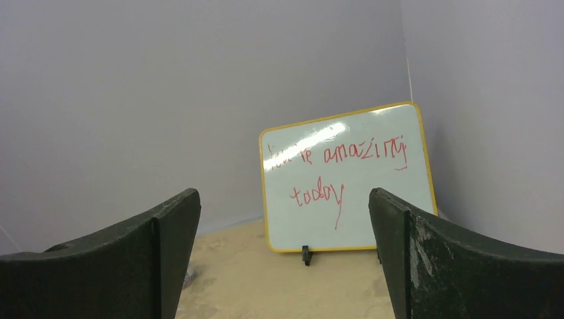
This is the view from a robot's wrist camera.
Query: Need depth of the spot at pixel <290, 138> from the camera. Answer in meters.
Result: 0.64 meters
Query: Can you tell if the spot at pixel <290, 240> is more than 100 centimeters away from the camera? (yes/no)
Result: no
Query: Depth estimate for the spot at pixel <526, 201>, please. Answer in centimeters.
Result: 38 centimeters
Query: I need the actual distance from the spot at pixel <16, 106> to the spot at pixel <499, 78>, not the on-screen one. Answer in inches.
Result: 39 inches
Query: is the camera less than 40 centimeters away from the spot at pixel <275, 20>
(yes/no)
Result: no
